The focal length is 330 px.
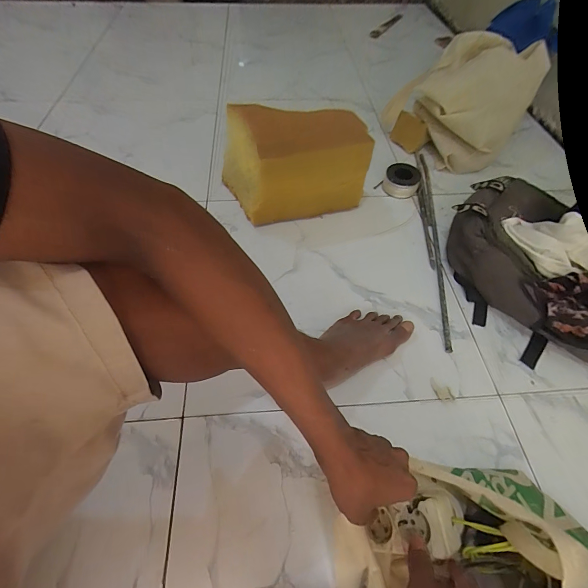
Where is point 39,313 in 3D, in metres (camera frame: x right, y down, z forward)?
(-0.128, 0.010, 0.166)

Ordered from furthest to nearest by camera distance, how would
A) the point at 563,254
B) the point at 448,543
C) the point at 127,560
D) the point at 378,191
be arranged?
the point at 378,191 > the point at 563,254 > the point at 127,560 > the point at 448,543

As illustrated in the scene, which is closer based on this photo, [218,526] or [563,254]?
[218,526]

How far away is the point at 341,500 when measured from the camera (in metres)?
0.294

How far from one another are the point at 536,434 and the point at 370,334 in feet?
0.934

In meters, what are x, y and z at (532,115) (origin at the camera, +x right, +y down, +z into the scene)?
(0.725, -0.543, 0.998)

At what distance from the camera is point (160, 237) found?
0.200m

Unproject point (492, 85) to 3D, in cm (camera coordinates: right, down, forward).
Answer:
(46.9, -49.2, 77.6)

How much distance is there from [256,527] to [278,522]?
0.029 m

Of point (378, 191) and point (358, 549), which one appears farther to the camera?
point (378, 191)

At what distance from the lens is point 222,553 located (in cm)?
40.8

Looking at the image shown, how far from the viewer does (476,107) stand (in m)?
0.770

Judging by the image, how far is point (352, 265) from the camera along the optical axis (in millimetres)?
671

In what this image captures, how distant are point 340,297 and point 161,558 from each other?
46.0cm

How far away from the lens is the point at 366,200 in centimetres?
79.7

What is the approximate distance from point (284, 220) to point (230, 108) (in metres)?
0.257

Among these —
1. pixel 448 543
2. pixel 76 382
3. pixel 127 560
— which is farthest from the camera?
pixel 127 560

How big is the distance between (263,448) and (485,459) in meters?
0.323

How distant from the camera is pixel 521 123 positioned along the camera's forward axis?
0.958m

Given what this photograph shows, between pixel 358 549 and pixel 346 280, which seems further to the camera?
pixel 346 280

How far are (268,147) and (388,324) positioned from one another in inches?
15.17

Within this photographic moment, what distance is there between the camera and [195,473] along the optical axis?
18.01 inches

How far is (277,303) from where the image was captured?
0.857 ft
